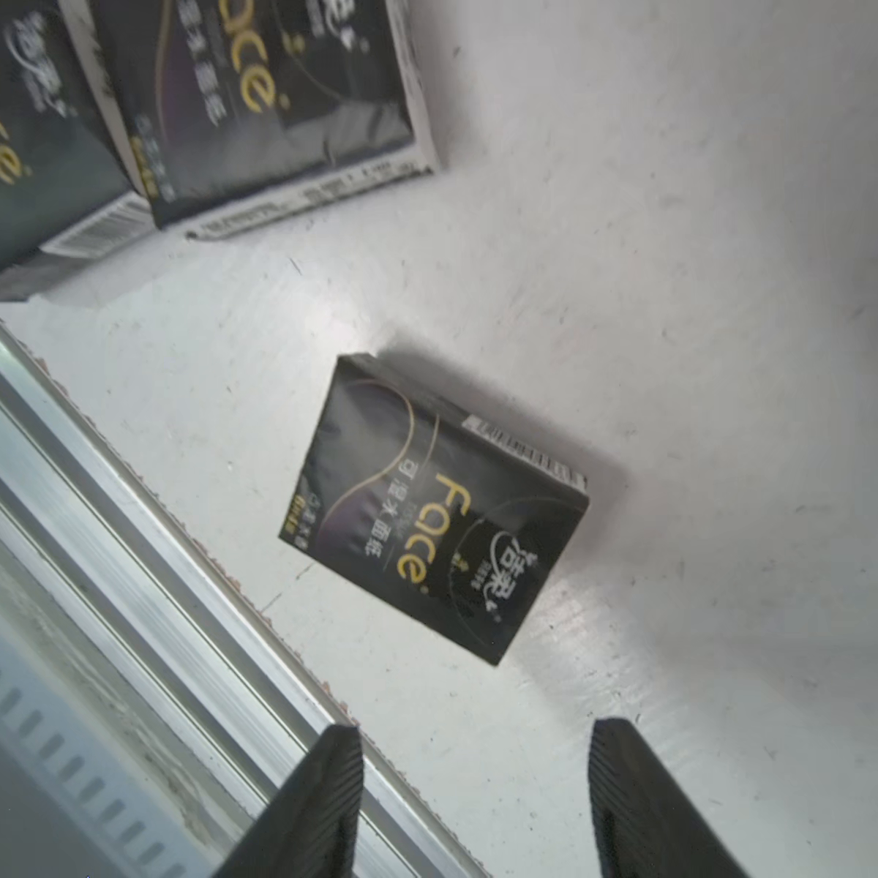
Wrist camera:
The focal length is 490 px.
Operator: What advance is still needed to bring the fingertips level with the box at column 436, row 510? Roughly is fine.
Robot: 3 centimeters.
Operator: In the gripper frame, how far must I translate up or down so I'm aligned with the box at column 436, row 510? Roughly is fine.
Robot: 3 centimeters up.
